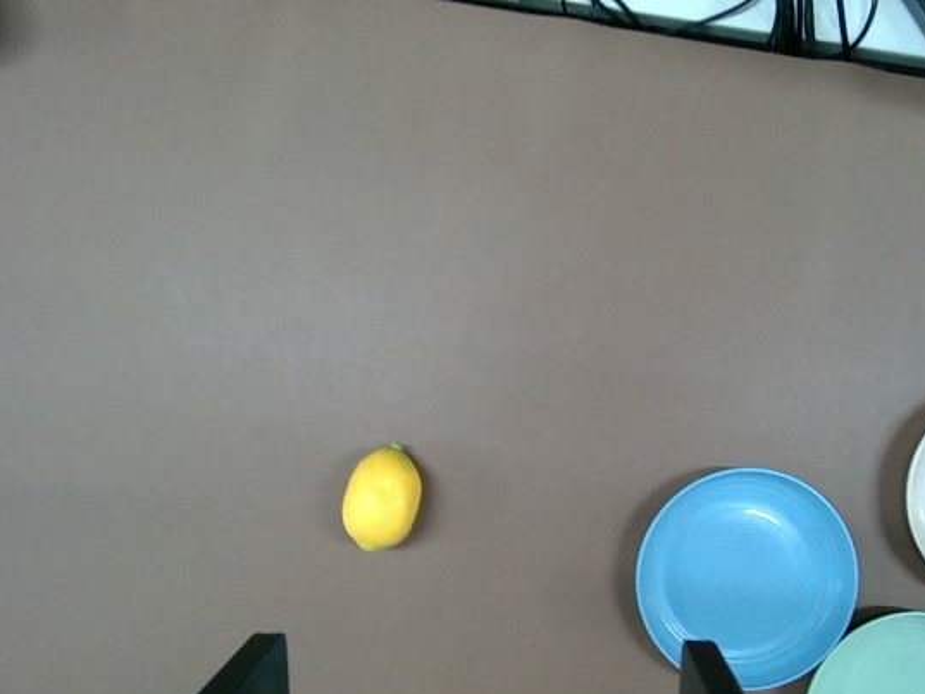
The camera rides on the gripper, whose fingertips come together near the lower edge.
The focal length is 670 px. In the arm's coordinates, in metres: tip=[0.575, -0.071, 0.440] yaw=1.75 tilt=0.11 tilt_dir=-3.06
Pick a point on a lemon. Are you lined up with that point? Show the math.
Lemon: at (381, 498)
Going straight down, the gripper lands at: (512, 498)
Offset right in the picture ~ -0.110 m
Offset up in the picture ~ 0.007 m
Picture right, in the arm's axes = (cos(yaw), sin(yaw)) = (cos(1.75), sin(1.75)) = (-0.178, 0.984)
Picture up, in the arm's axes = (-sin(yaw), cos(yaw)) = (-0.984, -0.178)
Move = offset right * picture right + offset up * picture up = -0.110 * (-0.178, 0.984) + 0.007 * (-0.984, -0.178) = (0.013, -0.109) m
Goal = tip + move = (0.575, -0.071) + (0.013, -0.109) = (0.588, -0.180) m
Distance to move = sqrt(0.013**2 + (-0.109)**2) = 0.110 m
Lined up (within 0.02 m)? 0.110 >= 0.02, so no
